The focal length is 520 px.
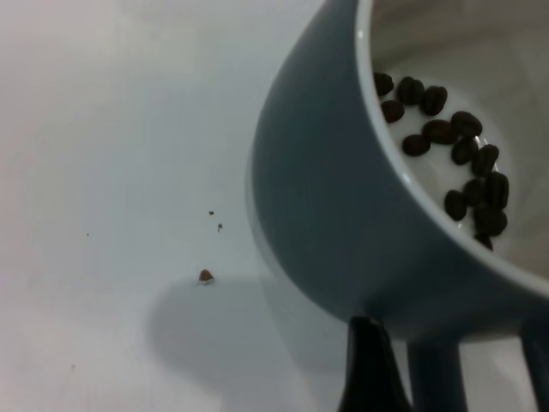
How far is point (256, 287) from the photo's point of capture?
0.517 feet

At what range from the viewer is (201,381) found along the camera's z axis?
0.491ft

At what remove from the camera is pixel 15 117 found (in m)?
0.16

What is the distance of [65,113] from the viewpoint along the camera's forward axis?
0.533 feet

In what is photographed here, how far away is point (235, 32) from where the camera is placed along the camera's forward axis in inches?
6.88

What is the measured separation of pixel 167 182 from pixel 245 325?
4.9 cm

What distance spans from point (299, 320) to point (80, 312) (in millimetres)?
63

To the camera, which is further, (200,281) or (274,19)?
(274,19)

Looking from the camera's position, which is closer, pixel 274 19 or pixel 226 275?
pixel 226 275

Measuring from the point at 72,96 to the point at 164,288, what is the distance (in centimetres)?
6.7

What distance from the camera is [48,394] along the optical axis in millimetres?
142

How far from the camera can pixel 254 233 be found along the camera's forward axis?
0.16 metres

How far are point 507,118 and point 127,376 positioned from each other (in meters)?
0.15

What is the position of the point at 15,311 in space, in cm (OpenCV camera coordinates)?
(-7.0, 2.8, 14.5)

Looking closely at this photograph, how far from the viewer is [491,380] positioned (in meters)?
0.17

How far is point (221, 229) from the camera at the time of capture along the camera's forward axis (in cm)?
16.0

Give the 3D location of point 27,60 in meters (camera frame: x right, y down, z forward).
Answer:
(-0.075, -0.046, 0.163)

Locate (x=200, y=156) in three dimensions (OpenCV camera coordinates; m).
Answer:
(-0.022, -0.017, 0.163)

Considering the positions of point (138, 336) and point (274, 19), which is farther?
point (274, 19)

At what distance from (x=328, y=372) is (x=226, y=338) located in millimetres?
33

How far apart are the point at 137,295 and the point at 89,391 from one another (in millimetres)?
28
